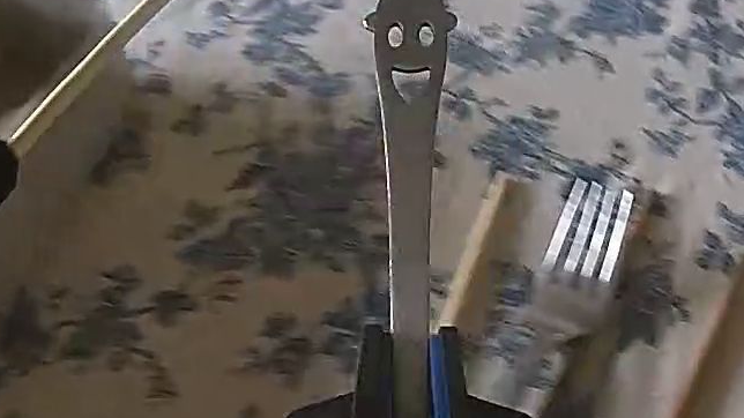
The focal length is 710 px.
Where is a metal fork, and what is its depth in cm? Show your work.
Position in the image: (575, 280)
Endpoints: (535, 286), (609, 310)
Apparent span = sqrt((609 - 535)^2 + (310 - 286)^2) = 78 px
Actual span ≈ 2.8 cm
Distance = focal length * actual span / apparent span = 710 * 2.8 / 78 = 25.5 cm
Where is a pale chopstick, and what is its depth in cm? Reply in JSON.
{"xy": [473, 259], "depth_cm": 25.5}
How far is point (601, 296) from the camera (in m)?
0.24
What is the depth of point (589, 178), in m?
0.28
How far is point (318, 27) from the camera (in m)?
0.35
